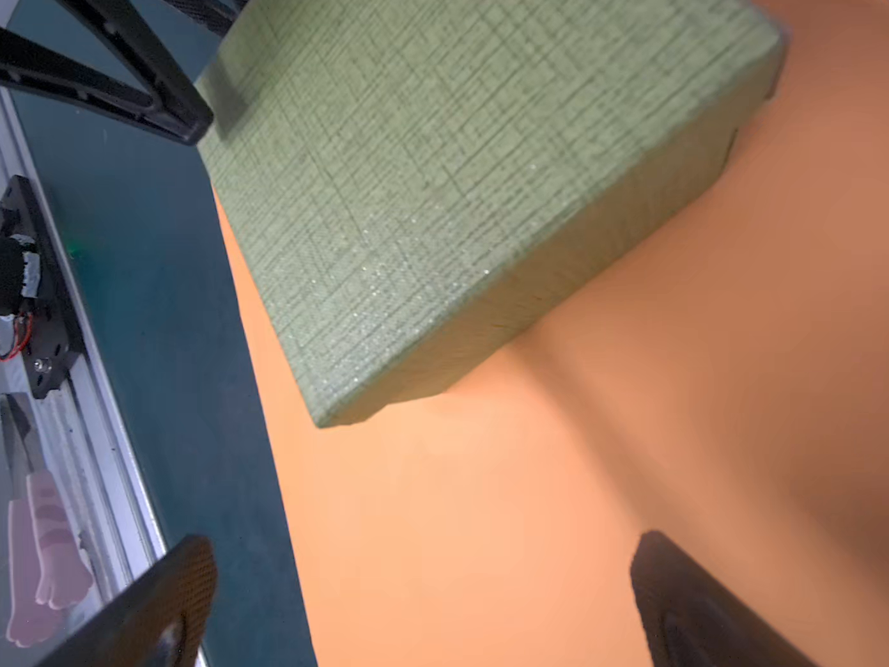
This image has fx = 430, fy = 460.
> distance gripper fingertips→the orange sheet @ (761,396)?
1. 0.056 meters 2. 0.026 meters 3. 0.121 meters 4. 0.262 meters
3
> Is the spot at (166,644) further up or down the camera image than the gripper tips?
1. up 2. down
2
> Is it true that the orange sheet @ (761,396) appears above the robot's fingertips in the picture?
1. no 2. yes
2
